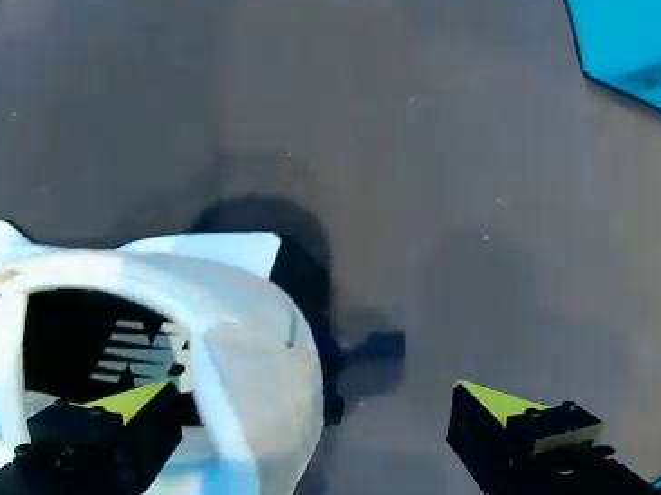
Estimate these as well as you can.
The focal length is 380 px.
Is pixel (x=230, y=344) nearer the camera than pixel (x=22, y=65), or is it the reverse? Pixel (x=230, y=344)
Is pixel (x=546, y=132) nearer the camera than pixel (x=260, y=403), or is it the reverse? Pixel (x=260, y=403)
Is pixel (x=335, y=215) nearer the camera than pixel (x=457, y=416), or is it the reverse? Pixel (x=457, y=416)
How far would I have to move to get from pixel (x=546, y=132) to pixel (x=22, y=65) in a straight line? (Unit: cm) 31.9 centimeters
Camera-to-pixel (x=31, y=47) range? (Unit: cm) 14.8 centimeters
